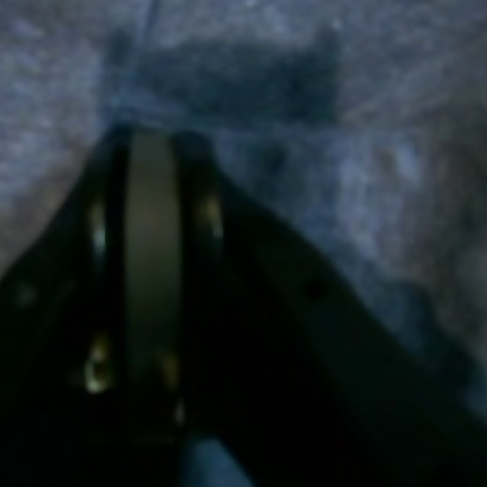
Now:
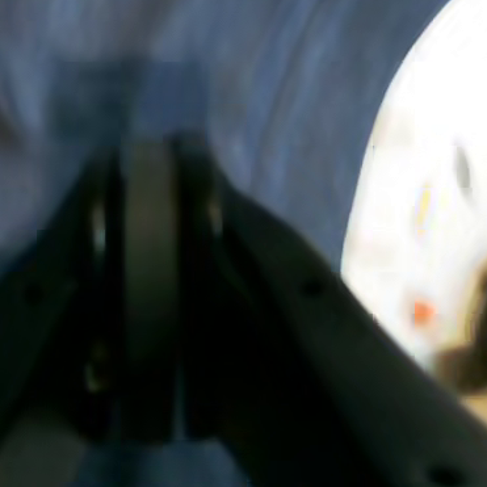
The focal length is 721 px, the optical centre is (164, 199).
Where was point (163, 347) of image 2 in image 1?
on the gripper
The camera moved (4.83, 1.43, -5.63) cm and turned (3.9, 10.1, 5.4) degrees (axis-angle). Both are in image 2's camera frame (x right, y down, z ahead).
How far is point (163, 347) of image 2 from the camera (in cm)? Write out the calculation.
Same point in image 1: it moves with the camera, so can't triangulate
Depth ≈ 9.4 cm
